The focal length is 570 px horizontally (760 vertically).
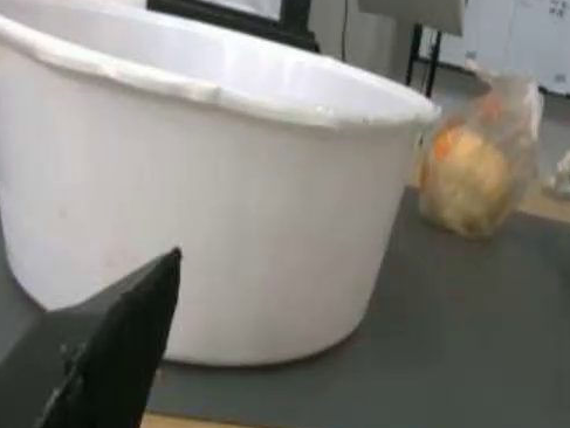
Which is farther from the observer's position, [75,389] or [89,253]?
[89,253]

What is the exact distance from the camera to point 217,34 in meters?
0.406

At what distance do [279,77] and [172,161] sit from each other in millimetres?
196

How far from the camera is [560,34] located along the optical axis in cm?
283.8

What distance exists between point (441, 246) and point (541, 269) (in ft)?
0.279

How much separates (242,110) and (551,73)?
10.051ft

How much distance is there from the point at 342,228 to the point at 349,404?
60 mm

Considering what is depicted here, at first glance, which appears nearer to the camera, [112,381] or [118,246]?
[112,381]

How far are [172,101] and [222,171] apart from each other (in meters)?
0.025

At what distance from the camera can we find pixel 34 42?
208 mm

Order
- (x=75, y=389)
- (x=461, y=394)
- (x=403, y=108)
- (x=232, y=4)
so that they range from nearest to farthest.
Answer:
(x=75, y=389)
(x=461, y=394)
(x=403, y=108)
(x=232, y=4)

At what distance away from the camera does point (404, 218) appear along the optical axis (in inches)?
19.18

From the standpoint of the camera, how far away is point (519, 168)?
0.465m

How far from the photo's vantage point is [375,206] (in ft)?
0.830

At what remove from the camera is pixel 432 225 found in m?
0.482

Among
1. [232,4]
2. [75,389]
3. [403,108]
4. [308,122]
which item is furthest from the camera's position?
[232,4]

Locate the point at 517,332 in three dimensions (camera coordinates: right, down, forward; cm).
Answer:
(14.6, 5.5, 33.8)

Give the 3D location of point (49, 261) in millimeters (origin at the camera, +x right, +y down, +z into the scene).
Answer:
(-96, 15, 246)

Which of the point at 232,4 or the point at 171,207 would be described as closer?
the point at 171,207

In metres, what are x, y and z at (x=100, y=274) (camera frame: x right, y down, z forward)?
(-0.073, 0.018, 0.235)

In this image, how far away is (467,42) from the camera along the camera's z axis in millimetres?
2819

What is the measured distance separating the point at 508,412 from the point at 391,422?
6.7cm

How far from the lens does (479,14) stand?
9.170 ft
